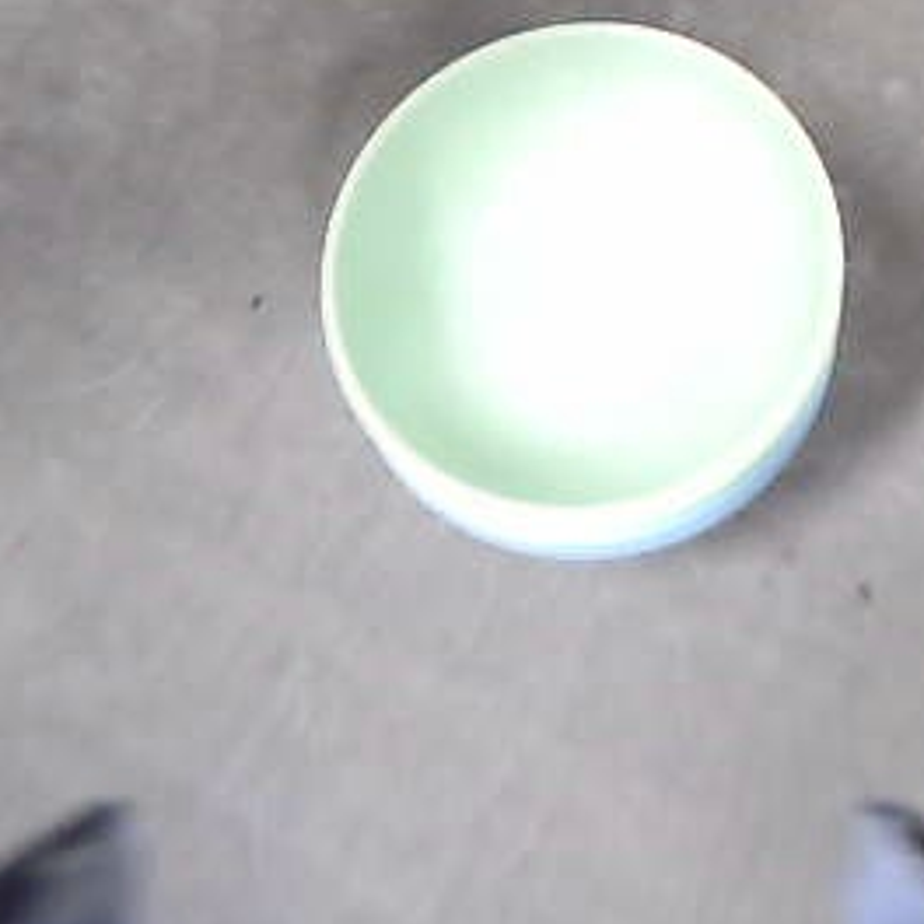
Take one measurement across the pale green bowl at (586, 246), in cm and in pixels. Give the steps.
Real span ≈ 13.9 cm
Opposite edges: (323, 290), (841, 290)
Span in the image = 841 − 323 = 518 px
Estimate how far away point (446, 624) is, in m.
0.469
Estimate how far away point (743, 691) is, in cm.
45.0
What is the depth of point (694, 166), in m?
0.455
